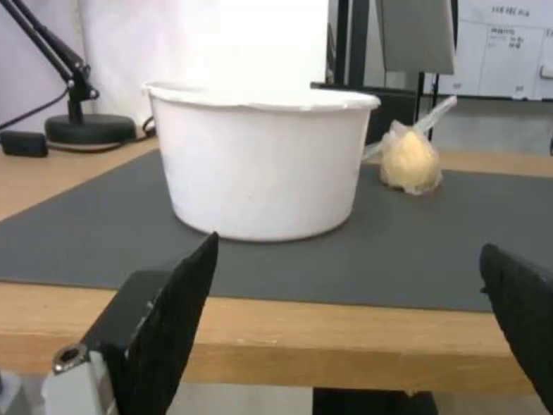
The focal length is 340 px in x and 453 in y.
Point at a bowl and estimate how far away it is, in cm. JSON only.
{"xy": [261, 165], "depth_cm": 27.8}
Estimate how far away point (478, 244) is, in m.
0.343
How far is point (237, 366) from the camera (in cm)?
21.3
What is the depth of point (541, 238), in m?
0.364
